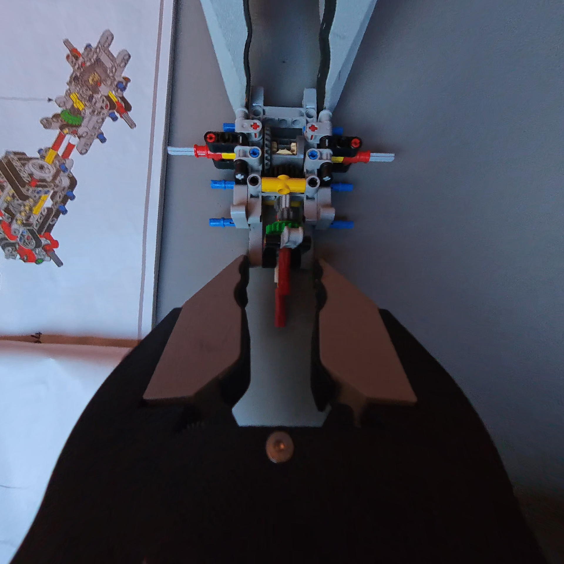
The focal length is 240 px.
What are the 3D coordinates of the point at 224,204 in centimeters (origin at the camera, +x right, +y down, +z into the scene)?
(-3.8, -5.1, 15.5)

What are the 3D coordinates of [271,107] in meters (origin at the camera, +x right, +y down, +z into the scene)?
(-0.006, -0.103, 0.140)

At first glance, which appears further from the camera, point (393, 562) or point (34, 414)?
point (34, 414)

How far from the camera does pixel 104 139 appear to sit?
0.495 feet

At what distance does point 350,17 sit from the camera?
0.111 metres

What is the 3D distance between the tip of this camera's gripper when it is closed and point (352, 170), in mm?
75

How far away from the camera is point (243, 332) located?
0.083 m

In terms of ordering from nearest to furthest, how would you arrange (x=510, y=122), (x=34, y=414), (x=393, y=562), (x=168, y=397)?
(x=393, y=562) → (x=168, y=397) → (x=34, y=414) → (x=510, y=122)

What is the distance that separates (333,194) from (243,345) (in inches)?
4.79

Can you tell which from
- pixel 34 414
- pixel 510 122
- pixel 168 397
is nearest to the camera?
pixel 168 397

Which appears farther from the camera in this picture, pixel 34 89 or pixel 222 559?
pixel 34 89

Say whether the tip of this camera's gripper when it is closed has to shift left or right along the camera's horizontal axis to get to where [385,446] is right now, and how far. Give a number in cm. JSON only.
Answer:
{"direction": "right", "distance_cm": 2.2}

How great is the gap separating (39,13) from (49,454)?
0.275 metres

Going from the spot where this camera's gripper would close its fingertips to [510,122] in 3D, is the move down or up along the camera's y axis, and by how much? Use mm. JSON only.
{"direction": "up", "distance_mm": 92}

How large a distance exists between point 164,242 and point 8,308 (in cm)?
10.2

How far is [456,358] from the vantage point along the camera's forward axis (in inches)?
6.05

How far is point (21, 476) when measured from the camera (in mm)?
137

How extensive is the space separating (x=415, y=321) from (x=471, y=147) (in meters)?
0.122

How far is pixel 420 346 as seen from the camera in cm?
7.7

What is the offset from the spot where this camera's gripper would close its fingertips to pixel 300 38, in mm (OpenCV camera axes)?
(13, -149, 7)

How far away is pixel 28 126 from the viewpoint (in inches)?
5.93

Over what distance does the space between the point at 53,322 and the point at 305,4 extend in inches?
10.44

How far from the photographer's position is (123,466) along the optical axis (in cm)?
4.9

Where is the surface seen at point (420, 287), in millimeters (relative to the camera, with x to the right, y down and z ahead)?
(91, 4, 155)

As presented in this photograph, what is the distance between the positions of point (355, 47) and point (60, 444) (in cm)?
26.9

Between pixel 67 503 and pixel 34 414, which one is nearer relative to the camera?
pixel 67 503

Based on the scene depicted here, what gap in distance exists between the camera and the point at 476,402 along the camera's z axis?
0.153m
